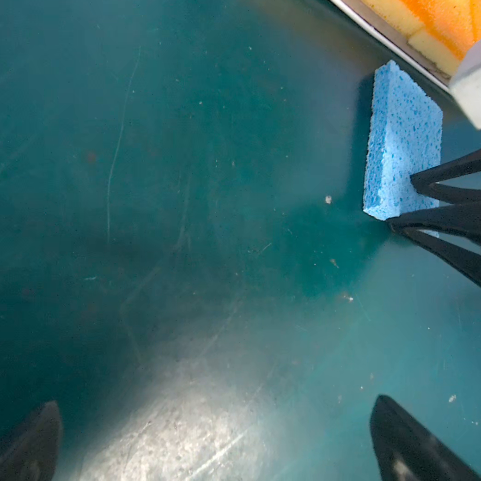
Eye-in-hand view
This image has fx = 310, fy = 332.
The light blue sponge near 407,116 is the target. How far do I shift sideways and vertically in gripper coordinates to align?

right by 15.0 cm; up by 5.4 cm

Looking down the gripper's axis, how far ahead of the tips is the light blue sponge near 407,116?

18.6 cm

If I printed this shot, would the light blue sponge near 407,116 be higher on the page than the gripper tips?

yes

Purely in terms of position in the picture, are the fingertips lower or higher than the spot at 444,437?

higher

